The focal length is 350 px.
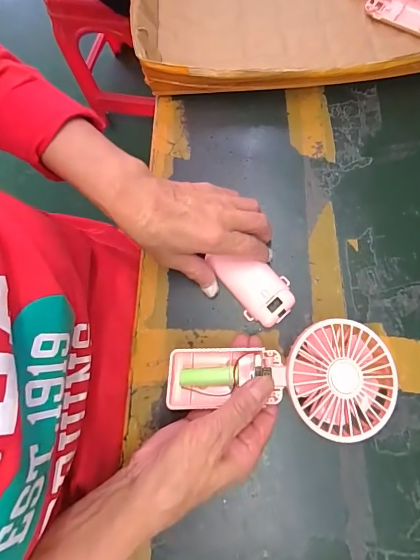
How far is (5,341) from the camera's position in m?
0.22

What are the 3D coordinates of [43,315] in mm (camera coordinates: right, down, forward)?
(-102, 15, 255)

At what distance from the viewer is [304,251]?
357 millimetres

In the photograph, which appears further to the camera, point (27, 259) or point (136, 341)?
point (136, 341)

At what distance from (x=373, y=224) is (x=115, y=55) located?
122.6 centimetres

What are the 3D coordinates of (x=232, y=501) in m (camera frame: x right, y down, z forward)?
(0.025, 0.169, 0.340)

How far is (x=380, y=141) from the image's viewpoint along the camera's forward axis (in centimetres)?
35.7

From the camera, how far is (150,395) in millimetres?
360

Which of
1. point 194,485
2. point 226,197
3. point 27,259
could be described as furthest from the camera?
point 226,197

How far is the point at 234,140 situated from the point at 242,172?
1.66 inches

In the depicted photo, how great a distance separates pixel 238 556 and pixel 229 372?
0.13 m

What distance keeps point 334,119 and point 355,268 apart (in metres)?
0.18

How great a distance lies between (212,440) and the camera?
10.98 inches

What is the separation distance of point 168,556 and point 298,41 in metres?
0.55

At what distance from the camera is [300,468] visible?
1.100 feet

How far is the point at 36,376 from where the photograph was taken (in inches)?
10.08

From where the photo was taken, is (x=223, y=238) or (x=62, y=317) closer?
(x=62, y=317)

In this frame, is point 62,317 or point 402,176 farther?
point 402,176

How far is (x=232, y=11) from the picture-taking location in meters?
0.41

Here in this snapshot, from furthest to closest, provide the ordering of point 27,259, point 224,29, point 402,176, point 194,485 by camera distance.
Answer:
1. point 224,29
2. point 402,176
3. point 194,485
4. point 27,259

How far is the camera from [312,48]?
0.39 meters

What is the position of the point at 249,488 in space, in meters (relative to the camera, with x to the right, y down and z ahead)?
(0.039, 0.161, 0.339)

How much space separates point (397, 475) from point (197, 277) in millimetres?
237
